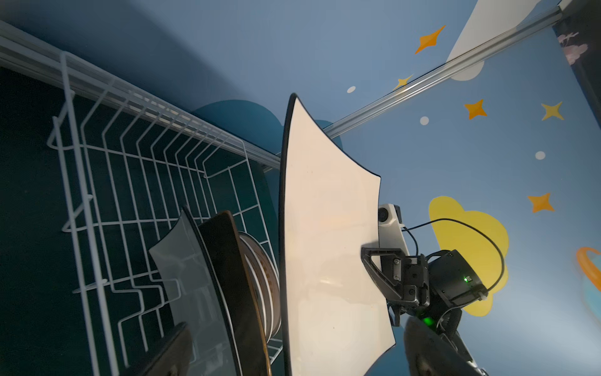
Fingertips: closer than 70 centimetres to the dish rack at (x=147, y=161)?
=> yes
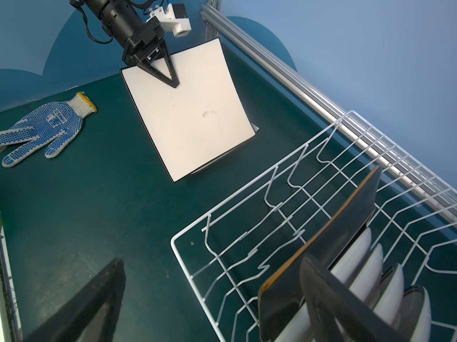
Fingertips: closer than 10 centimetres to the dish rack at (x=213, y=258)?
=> no
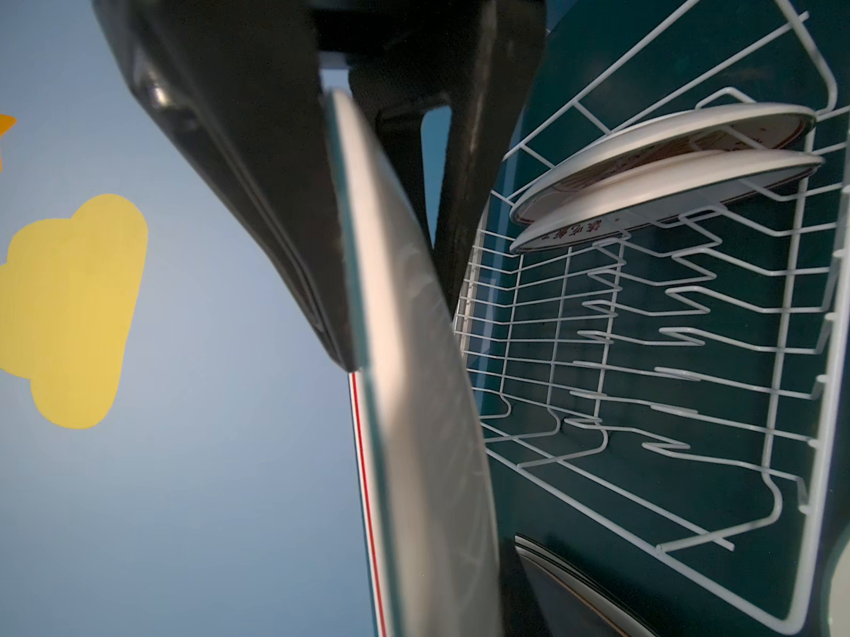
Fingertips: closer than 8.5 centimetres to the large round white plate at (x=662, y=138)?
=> no
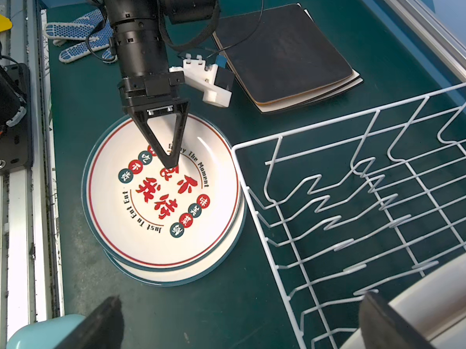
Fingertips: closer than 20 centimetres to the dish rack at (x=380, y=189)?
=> no
